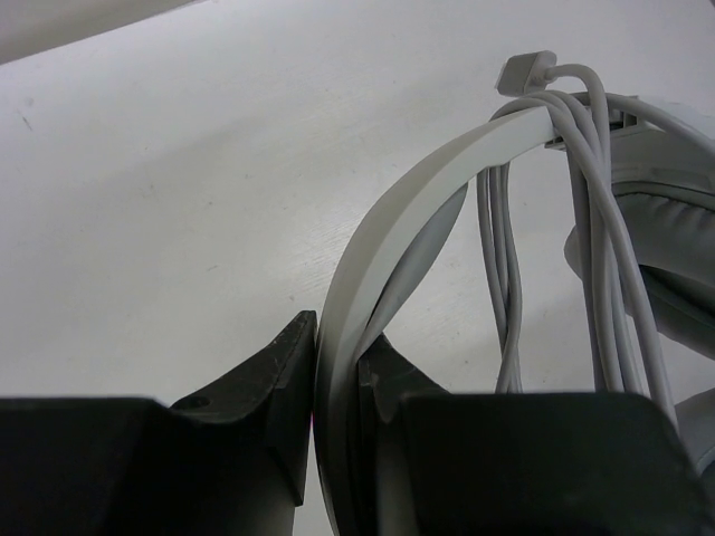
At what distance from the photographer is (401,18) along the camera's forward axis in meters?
0.492

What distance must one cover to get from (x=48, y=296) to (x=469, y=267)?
408 mm

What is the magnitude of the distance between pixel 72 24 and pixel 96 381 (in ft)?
1.165

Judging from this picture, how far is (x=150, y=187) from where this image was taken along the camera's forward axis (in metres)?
0.426

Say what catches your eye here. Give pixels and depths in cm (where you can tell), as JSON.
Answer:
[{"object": "grey cable", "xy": [602, 209]}, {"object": "plug", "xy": [525, 76], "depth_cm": 15.6}]

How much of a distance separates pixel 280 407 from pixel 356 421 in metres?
0.039

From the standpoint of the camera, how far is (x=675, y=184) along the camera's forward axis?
0.452ft

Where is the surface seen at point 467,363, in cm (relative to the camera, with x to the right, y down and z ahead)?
(10.9, 9.1, 44.4)

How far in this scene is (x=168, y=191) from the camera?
16.85 inches

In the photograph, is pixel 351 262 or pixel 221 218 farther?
pixel 221 218

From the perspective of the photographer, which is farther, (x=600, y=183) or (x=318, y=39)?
(x=318, y=39)

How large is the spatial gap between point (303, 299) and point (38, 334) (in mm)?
241

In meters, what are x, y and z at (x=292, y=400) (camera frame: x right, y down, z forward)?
(-0.013, 0.025, 0.085)

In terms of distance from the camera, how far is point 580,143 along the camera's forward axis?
4.60 inches

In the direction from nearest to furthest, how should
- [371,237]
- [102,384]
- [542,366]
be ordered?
1. [371,237]
2. [102,384]
3. [542,366]

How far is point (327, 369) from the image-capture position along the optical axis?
4.28 inches

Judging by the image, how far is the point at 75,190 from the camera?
41.6 centimetres

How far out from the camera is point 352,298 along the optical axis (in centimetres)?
10.6
